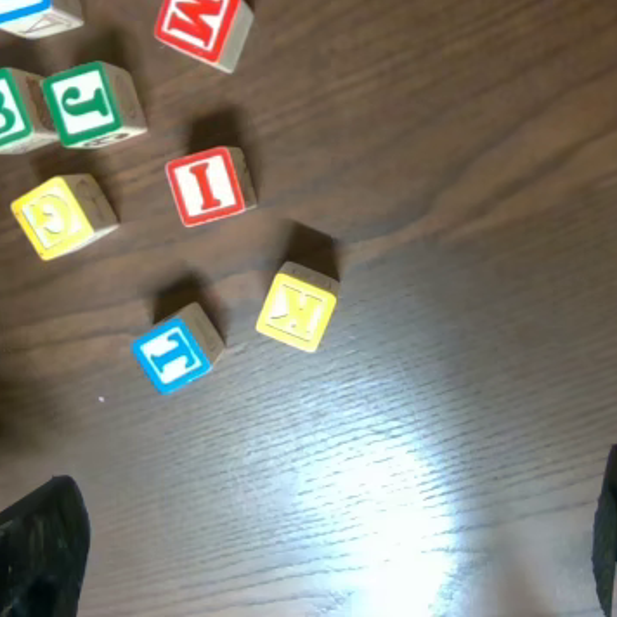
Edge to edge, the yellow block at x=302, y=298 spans 31 mm.
